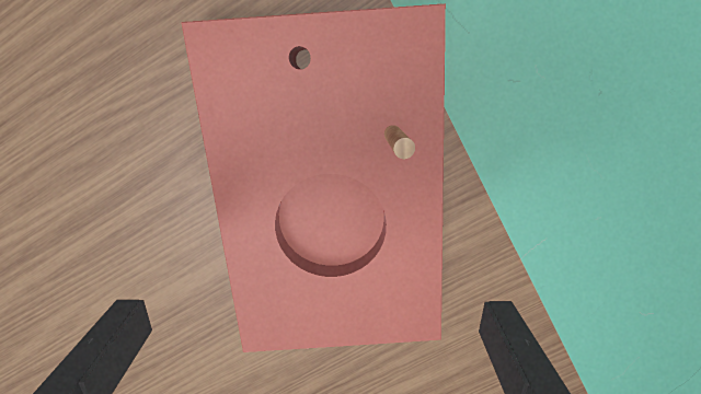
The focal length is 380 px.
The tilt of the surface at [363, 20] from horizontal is 0 degrees.
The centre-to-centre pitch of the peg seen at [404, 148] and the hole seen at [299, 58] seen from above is 2 inches.
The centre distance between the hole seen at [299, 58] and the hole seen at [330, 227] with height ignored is 3 inches.
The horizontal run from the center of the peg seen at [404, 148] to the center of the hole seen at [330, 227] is 2 inches.
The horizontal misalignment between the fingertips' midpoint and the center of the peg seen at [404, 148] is 2 inches.
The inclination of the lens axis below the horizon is 72 degrees.
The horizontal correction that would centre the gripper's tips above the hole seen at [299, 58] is 3 inches.
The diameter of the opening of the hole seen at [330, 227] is 2 inches.
